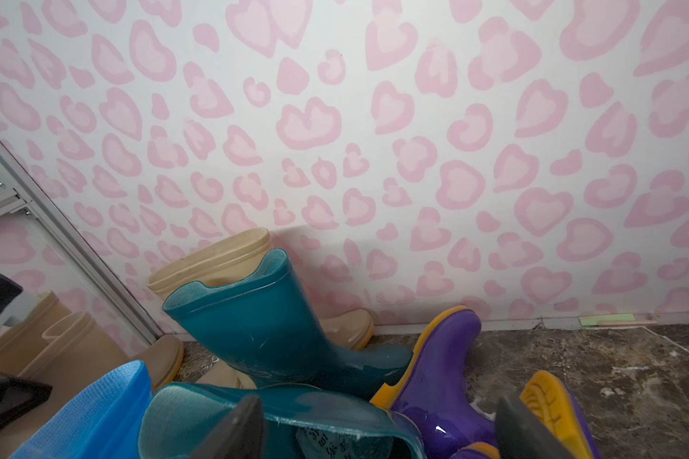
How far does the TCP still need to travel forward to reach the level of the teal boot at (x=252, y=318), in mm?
233 millimeters from the fingertips.
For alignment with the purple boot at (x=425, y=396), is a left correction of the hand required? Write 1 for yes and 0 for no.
0
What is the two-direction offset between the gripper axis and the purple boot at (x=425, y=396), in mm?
In gripper coordinates, pointing the fingers straight at the purple boot at (x=425, y=396) calls for a shift of 61 millimeters right and 273 millimeters down.
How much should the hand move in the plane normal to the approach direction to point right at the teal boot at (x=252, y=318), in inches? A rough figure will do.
The alignment correction needed for the teal boot at (x=252, y=318) in the tool frame is 6 inches left and 7 inches down.
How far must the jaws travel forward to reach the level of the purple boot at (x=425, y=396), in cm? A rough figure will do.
The purple boot at (x=425, y=396) is 22 centimeters ahead.
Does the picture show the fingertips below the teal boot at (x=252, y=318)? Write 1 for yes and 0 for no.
1.
